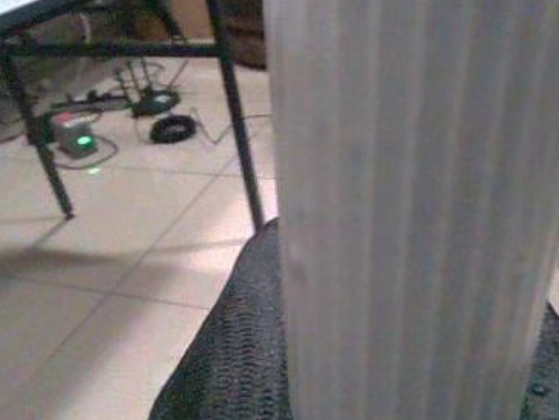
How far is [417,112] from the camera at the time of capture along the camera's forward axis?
50 mm

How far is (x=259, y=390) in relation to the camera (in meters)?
0.060

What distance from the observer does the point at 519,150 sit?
0.053 m

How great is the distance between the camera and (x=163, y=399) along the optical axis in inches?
2.58

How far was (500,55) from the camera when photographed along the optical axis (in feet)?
0.161

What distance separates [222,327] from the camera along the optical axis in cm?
6.8

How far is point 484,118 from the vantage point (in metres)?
0.050
